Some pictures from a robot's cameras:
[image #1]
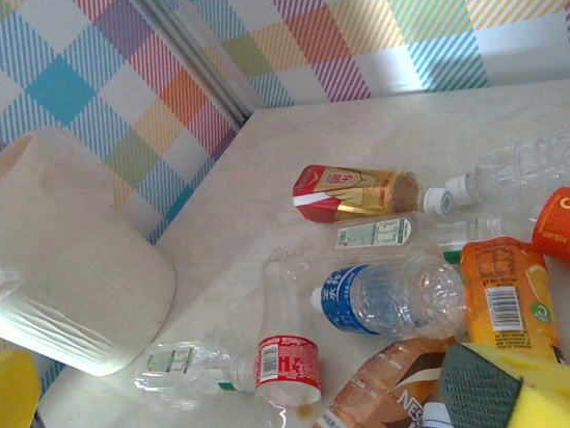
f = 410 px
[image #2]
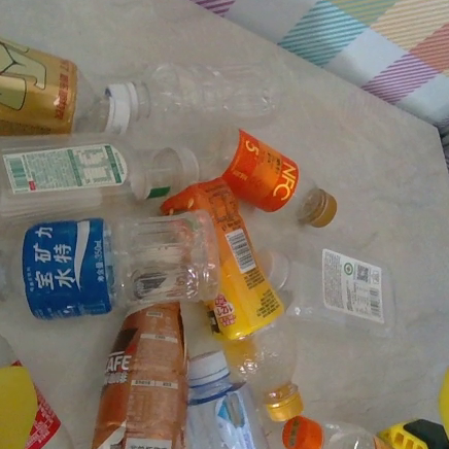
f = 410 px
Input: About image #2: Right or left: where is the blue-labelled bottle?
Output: Left
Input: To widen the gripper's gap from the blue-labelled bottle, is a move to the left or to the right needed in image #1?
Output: Left
